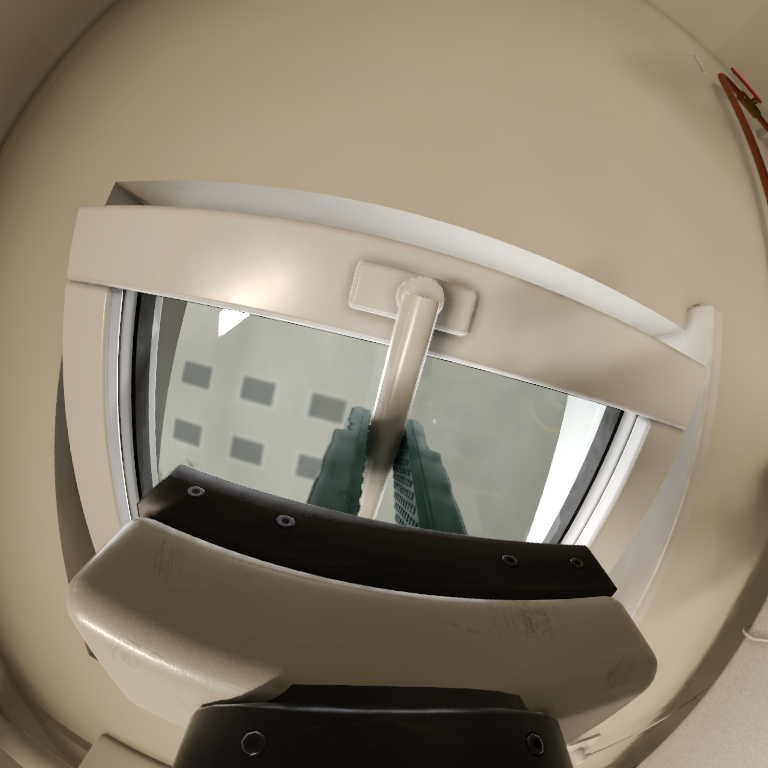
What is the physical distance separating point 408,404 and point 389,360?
0.072 feet

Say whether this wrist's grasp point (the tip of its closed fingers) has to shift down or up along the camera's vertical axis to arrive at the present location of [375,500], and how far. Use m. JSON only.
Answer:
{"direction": "down", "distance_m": 0.034}

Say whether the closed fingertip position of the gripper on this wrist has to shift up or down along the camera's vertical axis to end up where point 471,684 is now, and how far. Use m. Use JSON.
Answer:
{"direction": "down", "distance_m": 0.016}

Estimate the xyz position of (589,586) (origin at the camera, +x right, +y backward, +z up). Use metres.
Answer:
(0.048, -0.059, -0.047)

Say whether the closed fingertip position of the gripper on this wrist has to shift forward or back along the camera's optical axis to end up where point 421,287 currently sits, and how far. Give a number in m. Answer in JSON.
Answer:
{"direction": "back", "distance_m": 0.040}

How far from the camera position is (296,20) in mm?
226

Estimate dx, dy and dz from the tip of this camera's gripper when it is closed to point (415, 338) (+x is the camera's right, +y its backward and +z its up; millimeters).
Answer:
(15, 40, 47)

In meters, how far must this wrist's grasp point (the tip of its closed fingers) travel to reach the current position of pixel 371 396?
1.823

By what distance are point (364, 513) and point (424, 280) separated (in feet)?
0.397

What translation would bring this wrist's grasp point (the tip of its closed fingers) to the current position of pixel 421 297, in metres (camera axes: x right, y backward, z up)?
(0.017, 0.044, 0.064)

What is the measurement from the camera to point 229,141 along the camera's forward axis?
229mm

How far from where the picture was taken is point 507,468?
207.9 centimetres

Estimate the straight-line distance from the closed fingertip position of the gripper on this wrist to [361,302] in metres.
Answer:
0.072

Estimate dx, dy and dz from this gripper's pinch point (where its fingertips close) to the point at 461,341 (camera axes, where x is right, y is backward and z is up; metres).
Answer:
(0.047, -0.012, 0.052)

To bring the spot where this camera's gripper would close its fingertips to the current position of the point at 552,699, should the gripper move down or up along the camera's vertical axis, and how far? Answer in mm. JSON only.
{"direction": "down", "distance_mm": 22}

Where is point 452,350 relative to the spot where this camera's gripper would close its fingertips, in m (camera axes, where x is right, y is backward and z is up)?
(0.042, -0.013, 0.047)

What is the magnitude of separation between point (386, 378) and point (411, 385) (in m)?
0.012

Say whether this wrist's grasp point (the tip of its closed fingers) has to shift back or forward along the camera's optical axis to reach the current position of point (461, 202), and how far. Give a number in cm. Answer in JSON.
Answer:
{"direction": "forward", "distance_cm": 6.1}

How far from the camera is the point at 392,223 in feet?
0.882

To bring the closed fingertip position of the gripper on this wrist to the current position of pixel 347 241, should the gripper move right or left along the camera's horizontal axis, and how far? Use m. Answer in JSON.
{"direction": "left", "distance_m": 0.020}
